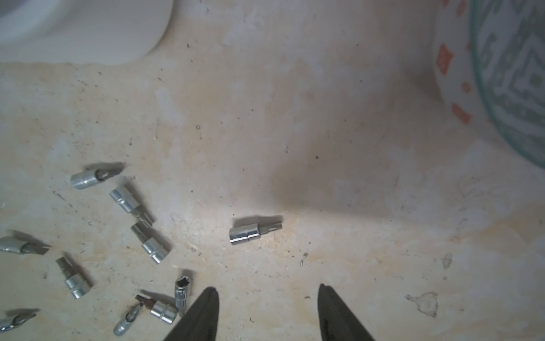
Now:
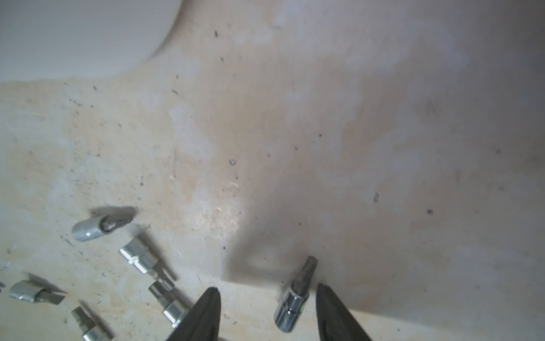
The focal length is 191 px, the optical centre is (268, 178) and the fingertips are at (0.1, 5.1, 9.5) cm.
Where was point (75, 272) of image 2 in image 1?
[63, 224]
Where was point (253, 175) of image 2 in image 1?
[212, 136]
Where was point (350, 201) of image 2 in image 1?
[272, 152]
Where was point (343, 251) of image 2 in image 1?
[271, 187]
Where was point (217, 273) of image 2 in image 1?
[186, 212]
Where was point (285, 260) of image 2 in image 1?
[234, 197]
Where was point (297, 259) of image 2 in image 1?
[242, 195]
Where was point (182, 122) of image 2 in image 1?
[164, 99]
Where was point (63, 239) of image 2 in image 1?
[55, 194]
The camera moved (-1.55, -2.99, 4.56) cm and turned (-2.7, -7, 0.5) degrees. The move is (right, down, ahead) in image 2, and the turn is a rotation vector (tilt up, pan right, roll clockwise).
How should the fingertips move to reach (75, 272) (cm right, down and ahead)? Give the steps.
Same point in image 1: (63, 224)
Lens distortion: small
With the camera's turn undone = (63, 224) rotated by (2.7, 7, -0.5) degrees = (109, 212)
Disparity in y = 212 - 272 = -60 px
Pixels from centre = 212 - 178 = 34 px
Depth = (focal length · move down - pixels from centre · move ahead) / disparity = (191 · (-2.99) - 34 · 4.56) / (-60) = (-571.09 - 155.04) / (-60) = -726.13 / (-60) = 12.1 cm
Right of the camera ≈ -12.3 cm
Down from the camera ≈ 5.6 cm
Offset = (right, down, depth) - fingertips = (-12.3, 5.6, 12.1) - (0.1, 5.1, 9.5) = (-12.4, 0.5, 2.6) cm
Would closing now pinch that exact spot? no
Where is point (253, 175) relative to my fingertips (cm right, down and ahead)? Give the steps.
Same point in image 1: (212, 136)
Lens distortion: small, but non-square pixels can throw off triangulation
Depth by eye ≈ 8.1 cm
Right of the camera = (x - centre x) · depth / focal length = (253 - 268) · 8.1 / 191 = -0.6 cm
Down from the camera = (y - centre y) · depth / focal length = (175 - 178) · 8.1 / 191 = -0.1 cm
Offset = (right, down, depth) - fingertips = (-0.6, -0.1, 8.1) - (0.1, 5.1, 9.5) = (-0.7, -5.2, -1.4) cm
Would closing now pinch that exact spot? no
